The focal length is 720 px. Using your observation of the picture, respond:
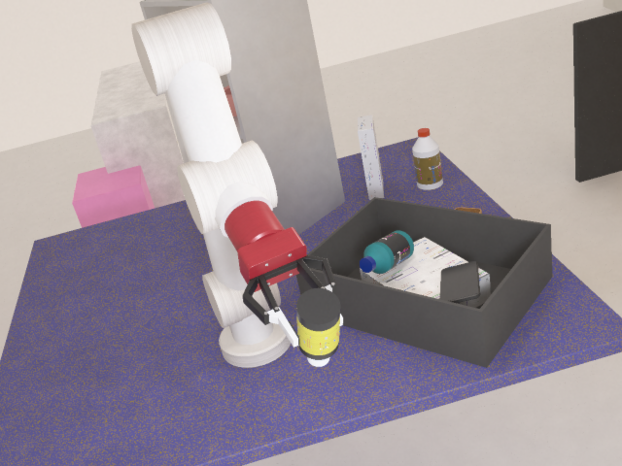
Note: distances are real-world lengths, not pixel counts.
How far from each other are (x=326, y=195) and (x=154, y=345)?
0.600 meters

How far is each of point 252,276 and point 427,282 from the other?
53.9 centimetres

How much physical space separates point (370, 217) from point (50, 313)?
789 mm

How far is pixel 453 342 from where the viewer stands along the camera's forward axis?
1.259 metres

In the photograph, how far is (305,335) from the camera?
2.826ft

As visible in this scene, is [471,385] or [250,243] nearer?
[250,243]

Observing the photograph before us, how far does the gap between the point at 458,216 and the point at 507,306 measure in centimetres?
27.8

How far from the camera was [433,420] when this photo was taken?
2.303 meters

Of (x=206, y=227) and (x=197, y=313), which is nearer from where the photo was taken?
(x=206, y=227)

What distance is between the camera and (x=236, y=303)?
1.301m

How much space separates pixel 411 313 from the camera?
128.6cm

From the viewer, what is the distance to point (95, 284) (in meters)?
1.758

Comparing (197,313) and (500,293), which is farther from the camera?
(197,313)

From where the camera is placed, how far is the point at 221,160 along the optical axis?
1.019 m

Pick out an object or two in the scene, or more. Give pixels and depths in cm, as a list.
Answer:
- phone (460, 282): 131.7 cm
- bottle (387, 252): 137.9 cm
- box (370, 156): 181.0 cm

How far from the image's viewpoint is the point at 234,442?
1.199m

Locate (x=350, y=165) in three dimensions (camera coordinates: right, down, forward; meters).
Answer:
(0.114, -0.196, 2.085)

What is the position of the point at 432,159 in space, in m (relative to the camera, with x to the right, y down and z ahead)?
(0.308, -0.186, 1.818)
